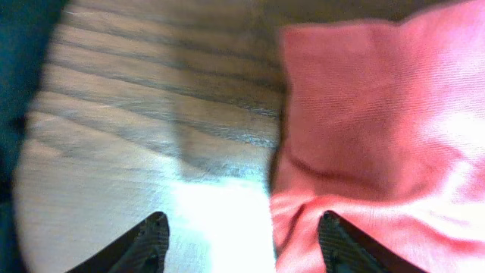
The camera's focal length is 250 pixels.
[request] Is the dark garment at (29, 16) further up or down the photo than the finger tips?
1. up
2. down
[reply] 1.
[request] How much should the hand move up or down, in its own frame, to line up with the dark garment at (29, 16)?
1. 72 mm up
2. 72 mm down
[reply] 1.
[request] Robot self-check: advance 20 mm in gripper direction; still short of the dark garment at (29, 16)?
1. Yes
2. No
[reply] 1.
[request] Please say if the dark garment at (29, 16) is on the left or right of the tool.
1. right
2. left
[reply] 2.
